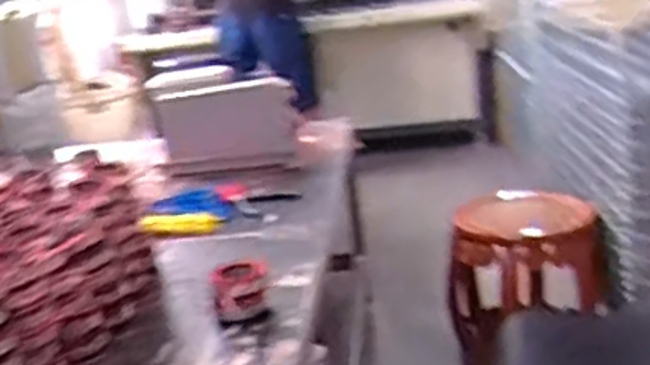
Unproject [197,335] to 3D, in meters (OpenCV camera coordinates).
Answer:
(-0.172, 0.207, 1.139)

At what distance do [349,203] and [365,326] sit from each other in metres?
0.34

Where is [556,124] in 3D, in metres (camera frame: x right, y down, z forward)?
(0.548, -0.136, 2.065)

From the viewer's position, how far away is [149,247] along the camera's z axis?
140.2 cm

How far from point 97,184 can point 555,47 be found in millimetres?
1161

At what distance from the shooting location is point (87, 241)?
3.811ft

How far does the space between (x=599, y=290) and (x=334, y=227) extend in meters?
0.68

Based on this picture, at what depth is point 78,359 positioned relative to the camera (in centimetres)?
109.0

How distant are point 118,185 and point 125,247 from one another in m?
0.10

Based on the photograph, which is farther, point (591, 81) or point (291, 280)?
point (591, 81)

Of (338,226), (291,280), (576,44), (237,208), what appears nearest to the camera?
(291,280)

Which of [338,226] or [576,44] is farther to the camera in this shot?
[338,226]

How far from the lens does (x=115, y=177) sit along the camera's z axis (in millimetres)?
1302

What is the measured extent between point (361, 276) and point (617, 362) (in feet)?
3.00

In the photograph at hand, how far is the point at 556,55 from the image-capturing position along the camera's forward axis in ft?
6.61

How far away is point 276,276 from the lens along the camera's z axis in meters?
1.32

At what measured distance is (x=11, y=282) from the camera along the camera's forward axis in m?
0.93

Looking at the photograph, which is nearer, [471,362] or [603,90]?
[603,90]

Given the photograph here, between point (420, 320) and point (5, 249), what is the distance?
1140 mm

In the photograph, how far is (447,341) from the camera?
1.92 m

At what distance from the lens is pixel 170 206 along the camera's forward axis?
63.80 inches

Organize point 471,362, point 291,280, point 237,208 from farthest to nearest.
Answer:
point 471,362, point 237,208, point 291,280

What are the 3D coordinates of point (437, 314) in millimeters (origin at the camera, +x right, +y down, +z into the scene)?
(255, 301, 1960)
